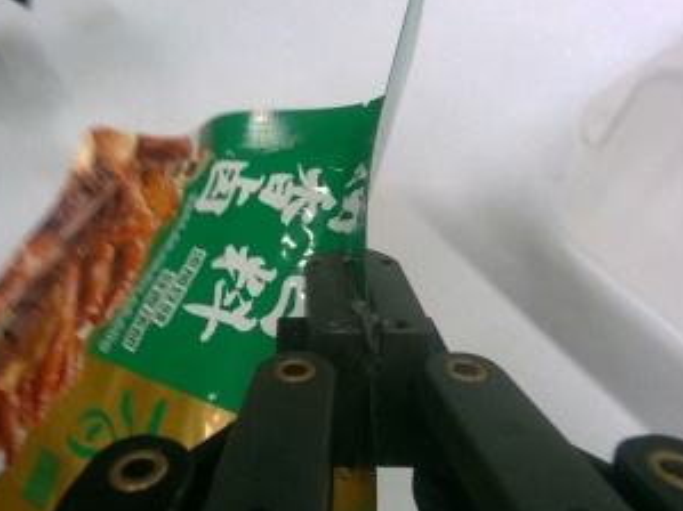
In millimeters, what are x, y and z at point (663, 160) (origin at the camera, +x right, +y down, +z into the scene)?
(137, -41, 223)

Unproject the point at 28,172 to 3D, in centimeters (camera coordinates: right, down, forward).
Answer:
(-15.9, -4.2, 24.1)

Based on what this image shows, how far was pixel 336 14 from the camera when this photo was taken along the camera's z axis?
29.1cm

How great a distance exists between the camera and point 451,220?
0.701ft

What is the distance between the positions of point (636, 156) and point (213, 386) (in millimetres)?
202

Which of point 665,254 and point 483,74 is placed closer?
point 665,254

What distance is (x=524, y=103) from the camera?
0.811 ft

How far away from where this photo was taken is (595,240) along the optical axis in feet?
0.668

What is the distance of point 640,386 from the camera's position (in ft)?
0.568

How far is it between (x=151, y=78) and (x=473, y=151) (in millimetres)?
179

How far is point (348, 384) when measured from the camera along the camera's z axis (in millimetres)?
81

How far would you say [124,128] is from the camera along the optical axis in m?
0.252

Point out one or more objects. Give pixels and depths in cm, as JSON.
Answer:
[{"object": "bag", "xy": [167, 331], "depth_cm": 18.2}]

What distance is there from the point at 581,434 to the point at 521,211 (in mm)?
91

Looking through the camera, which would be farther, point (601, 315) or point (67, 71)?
point (67, 71)

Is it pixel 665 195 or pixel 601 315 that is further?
pixel 665 195

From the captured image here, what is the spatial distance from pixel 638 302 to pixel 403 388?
147mm

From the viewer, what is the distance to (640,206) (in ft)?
0.694
